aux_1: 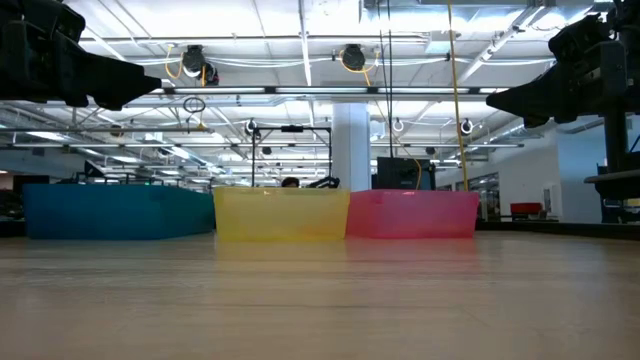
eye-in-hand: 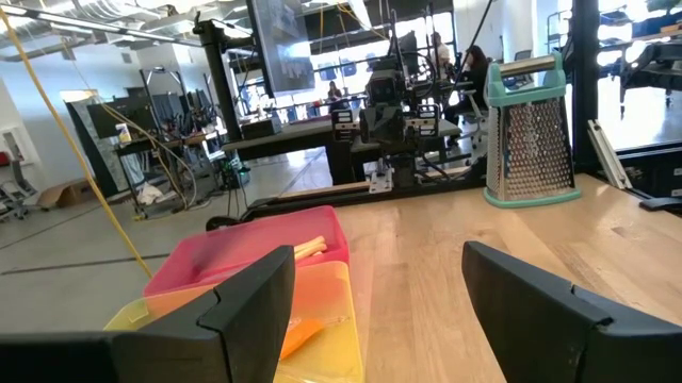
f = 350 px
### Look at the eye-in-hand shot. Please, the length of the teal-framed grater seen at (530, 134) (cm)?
24.7 centimetres

